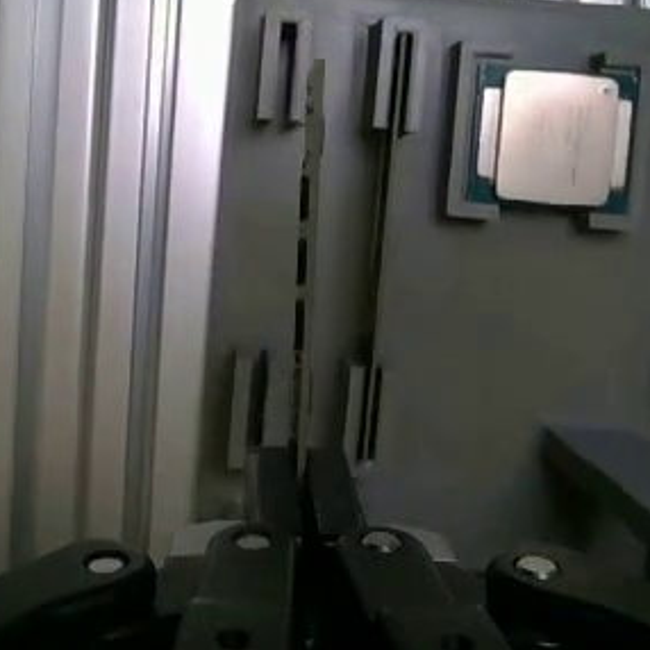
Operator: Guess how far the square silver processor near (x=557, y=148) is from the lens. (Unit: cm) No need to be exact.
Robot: Approx. 28 centimetres
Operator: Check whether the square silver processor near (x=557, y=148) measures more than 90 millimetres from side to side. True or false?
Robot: False
